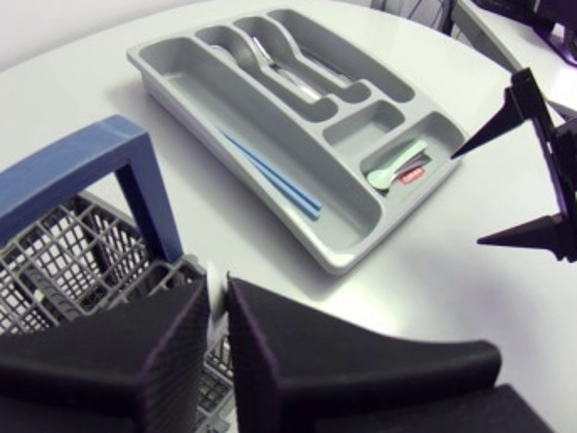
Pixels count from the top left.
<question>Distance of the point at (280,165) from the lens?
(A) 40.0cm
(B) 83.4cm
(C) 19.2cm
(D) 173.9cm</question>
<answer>A</answer>
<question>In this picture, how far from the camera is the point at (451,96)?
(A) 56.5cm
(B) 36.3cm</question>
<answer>A</answer>
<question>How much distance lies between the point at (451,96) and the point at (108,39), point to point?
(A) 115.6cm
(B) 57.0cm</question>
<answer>B</answer>
